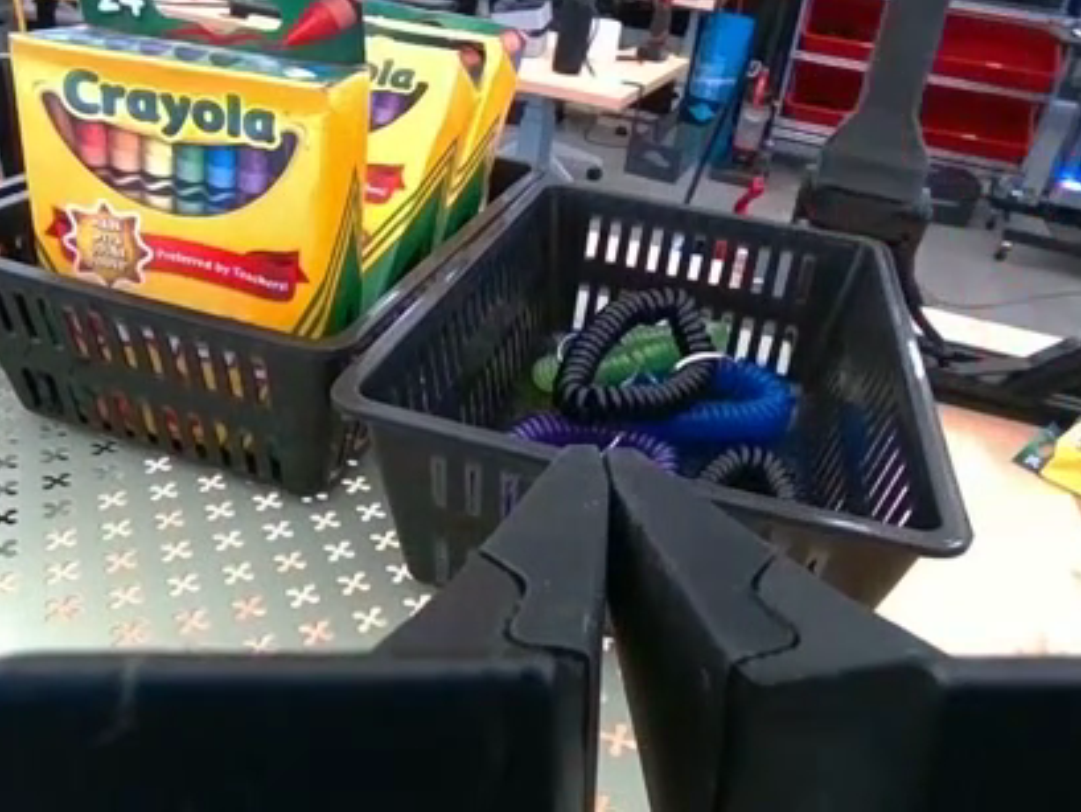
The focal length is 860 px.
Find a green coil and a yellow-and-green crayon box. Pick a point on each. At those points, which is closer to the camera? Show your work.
Green coil: at (646, 353), depth ~ 25.3 cm
Yellow-and-green crayon box: at (188, 99), depth ~ 17.9 cm
Depths: 17.9 < 25.3
Answer: yellow-and-green crayon box
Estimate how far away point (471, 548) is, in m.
0.175
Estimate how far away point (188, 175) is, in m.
0.187
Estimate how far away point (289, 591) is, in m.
0.183
